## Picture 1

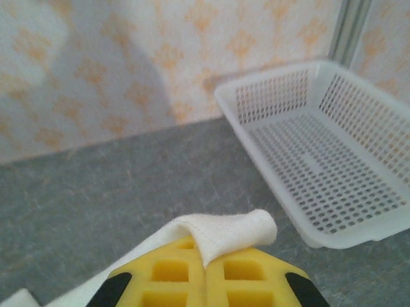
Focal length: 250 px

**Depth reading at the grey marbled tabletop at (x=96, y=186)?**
47.4 centimeters

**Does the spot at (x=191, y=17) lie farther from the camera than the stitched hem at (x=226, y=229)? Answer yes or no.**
yes

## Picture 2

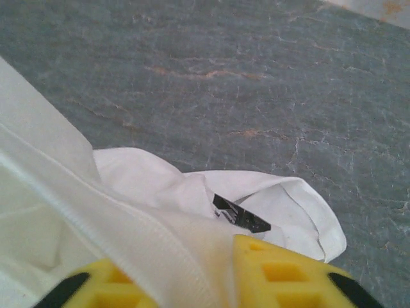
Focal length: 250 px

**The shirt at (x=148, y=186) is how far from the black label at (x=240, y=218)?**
8.6 centimeters

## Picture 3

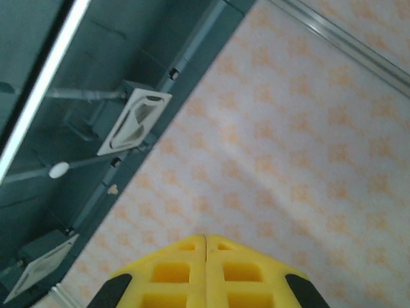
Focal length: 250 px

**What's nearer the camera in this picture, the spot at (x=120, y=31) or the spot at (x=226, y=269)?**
the spot at (x=226, y=269)

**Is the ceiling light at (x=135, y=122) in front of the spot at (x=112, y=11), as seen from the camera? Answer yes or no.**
no

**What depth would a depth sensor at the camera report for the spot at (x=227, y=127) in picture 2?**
32.5 centimeters

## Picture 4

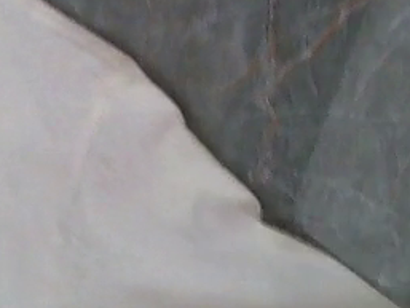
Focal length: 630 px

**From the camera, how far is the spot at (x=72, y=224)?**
28.2 centimeters

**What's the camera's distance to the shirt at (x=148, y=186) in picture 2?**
22.6 centimeters

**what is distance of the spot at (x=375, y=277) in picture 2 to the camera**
24.7 centimeters

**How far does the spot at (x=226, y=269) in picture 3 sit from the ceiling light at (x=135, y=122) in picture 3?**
325.6 centimeters

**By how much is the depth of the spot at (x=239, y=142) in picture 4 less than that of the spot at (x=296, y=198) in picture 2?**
3.7 centimeters

